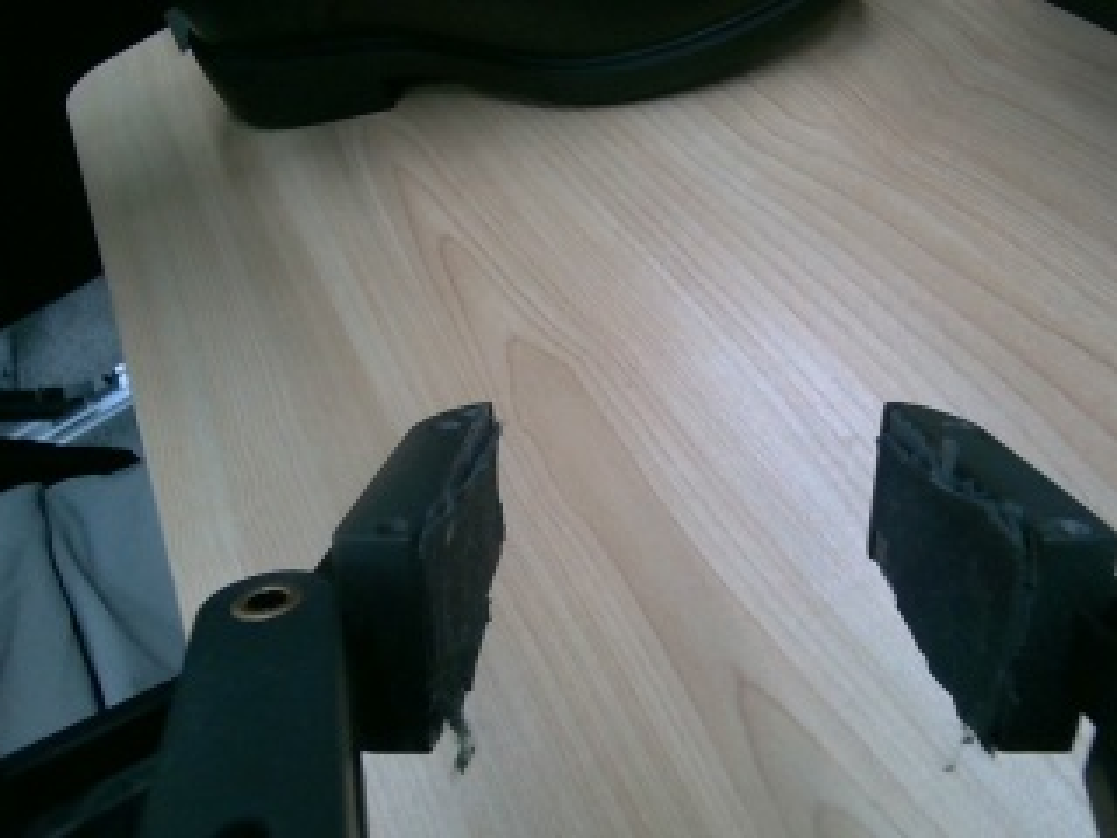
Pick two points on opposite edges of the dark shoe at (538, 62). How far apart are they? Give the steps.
True size ≈ 22.6 cm
Endpoints: (200, 62), (748, 62)
Size in the image = 748 - 200 = 548 px
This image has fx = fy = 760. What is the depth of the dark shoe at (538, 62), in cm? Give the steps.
Depth = focal length · true size / size in the image = 760 · 22.6 / 548 = 31.3 cm
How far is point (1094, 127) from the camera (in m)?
0.238
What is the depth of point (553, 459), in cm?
22.2
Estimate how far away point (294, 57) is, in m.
0.307
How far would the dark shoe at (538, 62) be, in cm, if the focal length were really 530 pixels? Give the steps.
Depth = focal length · true size / size in the image = 530 · 22.6 / 548 = 21.9 cm
